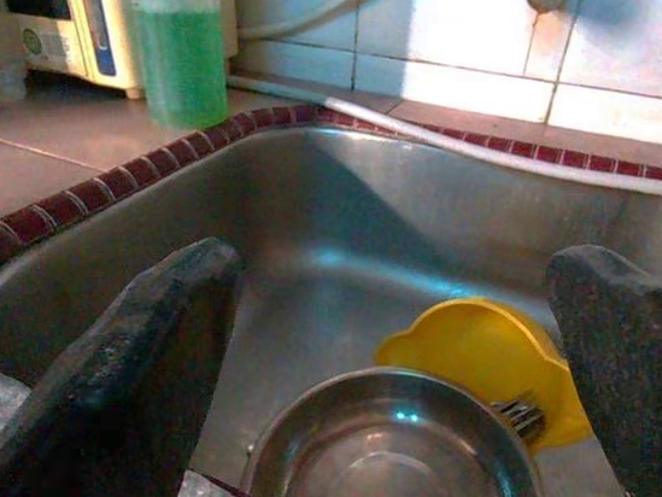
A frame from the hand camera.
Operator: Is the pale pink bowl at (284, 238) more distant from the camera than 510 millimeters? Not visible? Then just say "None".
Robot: None
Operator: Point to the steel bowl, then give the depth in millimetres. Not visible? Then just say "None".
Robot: (387, 460), 324 millimeters
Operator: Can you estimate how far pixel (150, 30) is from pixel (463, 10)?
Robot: Approximately 266 millimeters.
